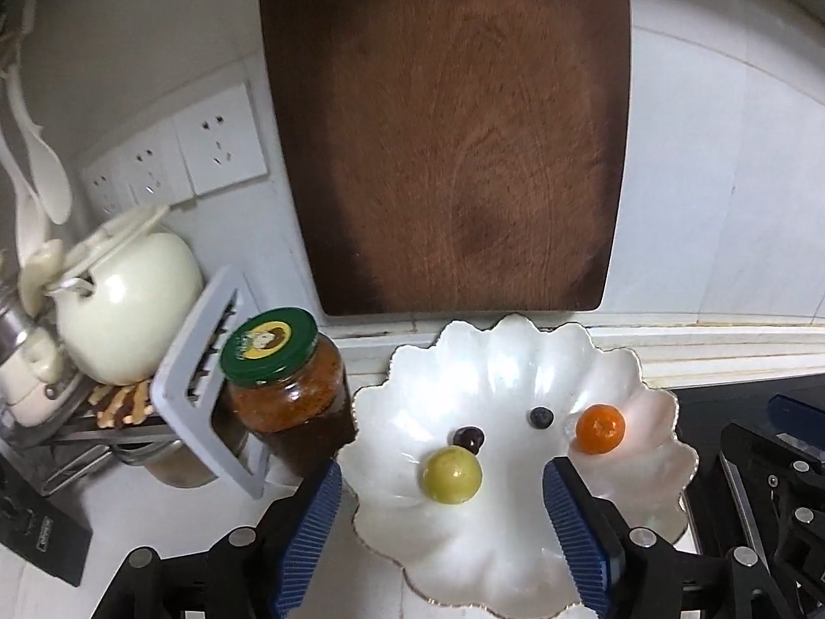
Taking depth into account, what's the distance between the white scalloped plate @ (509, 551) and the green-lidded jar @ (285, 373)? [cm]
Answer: 21.4
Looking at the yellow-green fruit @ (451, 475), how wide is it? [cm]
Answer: 5.0
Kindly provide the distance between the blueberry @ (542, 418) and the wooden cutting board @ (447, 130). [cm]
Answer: 25.9
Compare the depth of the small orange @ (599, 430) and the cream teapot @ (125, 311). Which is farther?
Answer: small orange
